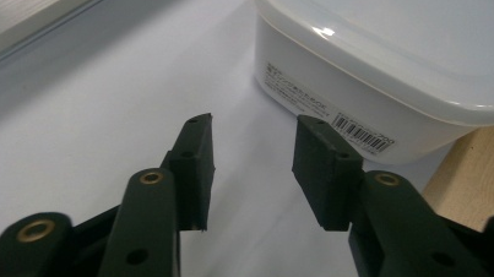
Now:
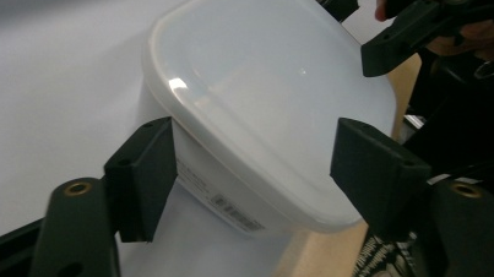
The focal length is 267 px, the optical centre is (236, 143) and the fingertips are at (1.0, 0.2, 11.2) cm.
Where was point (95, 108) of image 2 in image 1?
[224, 67]
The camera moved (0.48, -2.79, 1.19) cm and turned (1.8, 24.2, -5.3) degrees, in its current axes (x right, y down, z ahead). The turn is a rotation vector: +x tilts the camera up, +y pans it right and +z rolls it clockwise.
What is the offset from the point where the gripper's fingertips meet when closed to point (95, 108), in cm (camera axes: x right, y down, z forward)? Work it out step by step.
Same point in image 1: (224, 67)
Lens distortion: small
Without the rotation = (224, 67) rotated by (-1.8, -24.2, 5.3) degrees = (110, 62)
Shift in y = 62 - 108 = -46 px
Pixels from centre = 62 - 143 = -81 px
Depth = (focal length × move down - pixels from centre × move ahead) / shift = (267 × (-2.79) - (-81) × 1.19) / (-46) = (-744.93 - (-96.39)) / (-46) = -648.54 / (-46) = 14.1 cm
Right of the camera = (x - centre x) × depth / focal length = (95 - 236) × 14.1 / 267 = -7.4 cm
Down from the camera = (y - centre y) × depth / focal length = (108 - 143) × 14.1 / 267 = -1.8 cm
From the fingertips = (right, down, depth) - fingertips = (-7.4, -1.8, 14.1) - (1.0, 0.2, 11.2) = (-8.4, -2.0, 2.9) cm
Between the fingers? no
